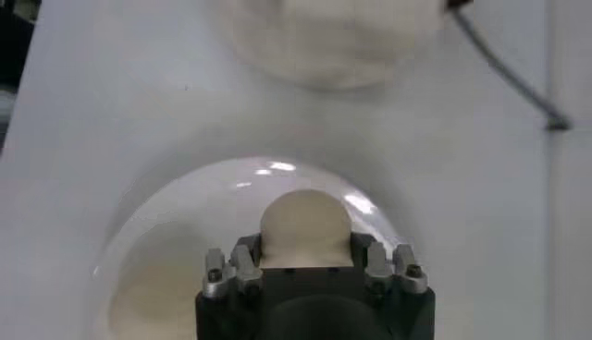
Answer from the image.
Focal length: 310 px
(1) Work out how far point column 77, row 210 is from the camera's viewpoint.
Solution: About 297 mm
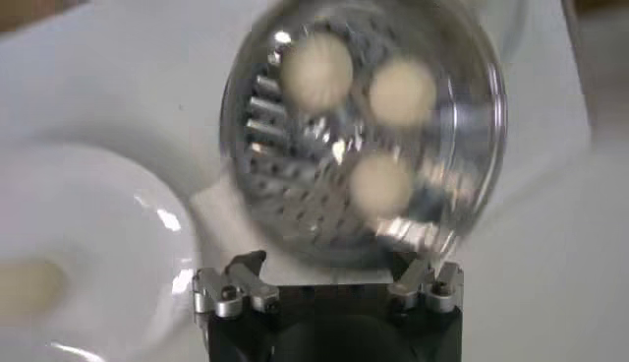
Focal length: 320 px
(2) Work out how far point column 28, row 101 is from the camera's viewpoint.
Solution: About 401 mm
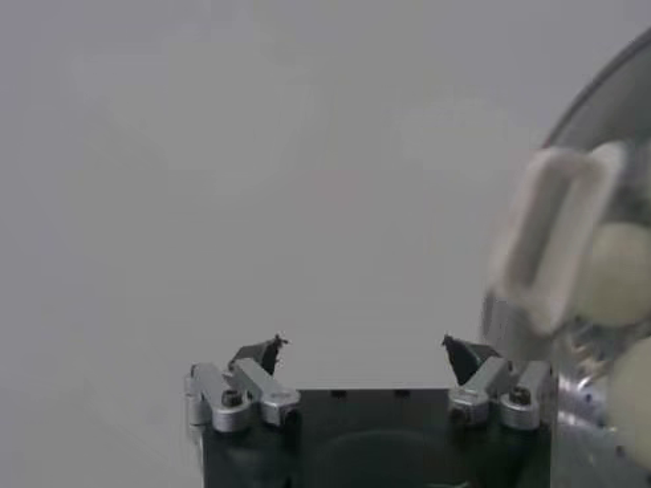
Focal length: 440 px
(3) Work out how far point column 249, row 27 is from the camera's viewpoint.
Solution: About 512 mm
